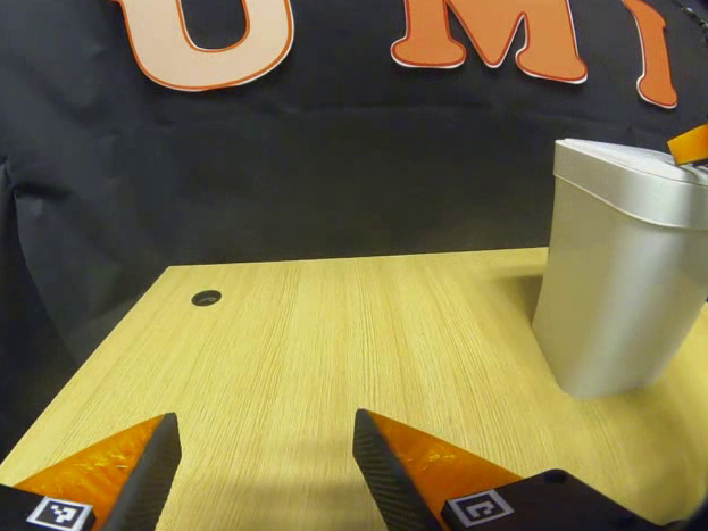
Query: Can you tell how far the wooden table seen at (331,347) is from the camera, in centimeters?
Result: Approximately 47.3 centimeters.
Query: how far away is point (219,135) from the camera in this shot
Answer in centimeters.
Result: Approximately 55.2 centimeters.
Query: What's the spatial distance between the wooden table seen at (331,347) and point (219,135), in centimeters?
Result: Approximately 42.8 centimeters.
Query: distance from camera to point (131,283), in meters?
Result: Approximately 0.686 meters.
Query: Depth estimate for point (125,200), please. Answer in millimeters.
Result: Approximately 602 millimeters.
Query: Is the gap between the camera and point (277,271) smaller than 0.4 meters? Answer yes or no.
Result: No.
